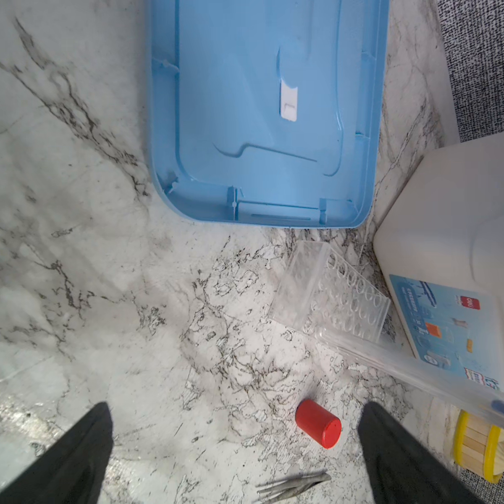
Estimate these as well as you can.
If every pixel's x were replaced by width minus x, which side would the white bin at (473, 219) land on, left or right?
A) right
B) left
B) left

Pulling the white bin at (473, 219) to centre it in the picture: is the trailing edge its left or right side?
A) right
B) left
A) right

